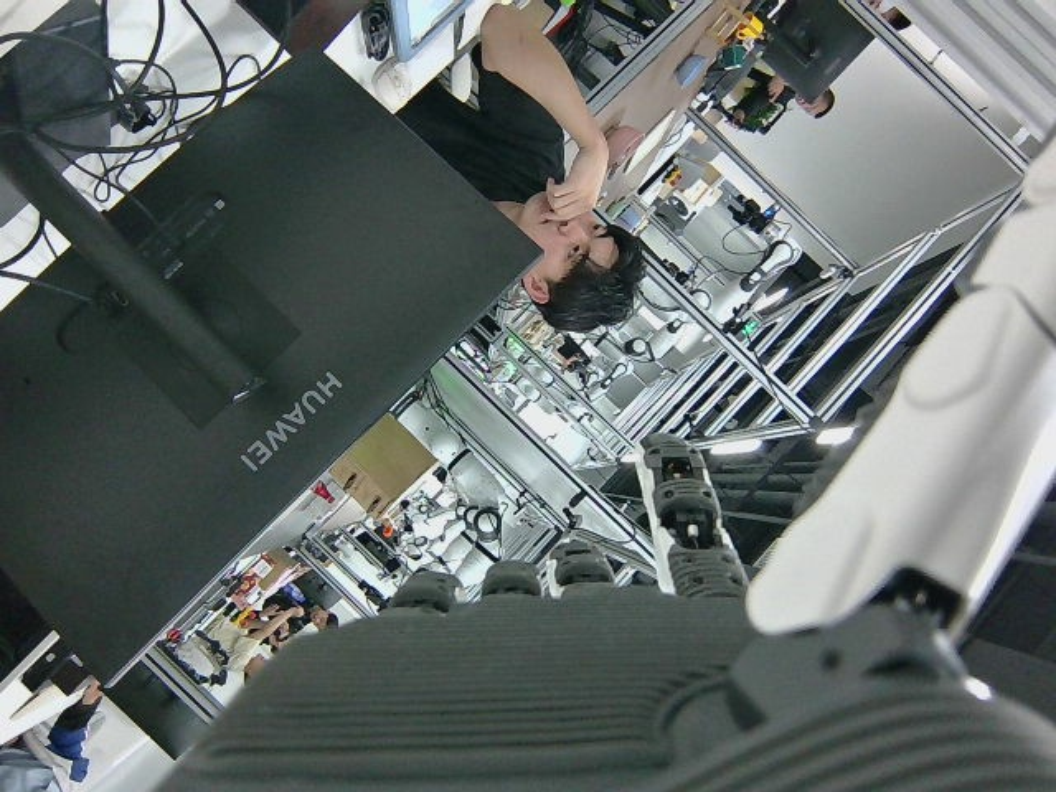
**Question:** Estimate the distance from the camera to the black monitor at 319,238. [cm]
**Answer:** About 68.8 centimetres

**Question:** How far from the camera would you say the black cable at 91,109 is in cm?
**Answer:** About 66.7 centimetres

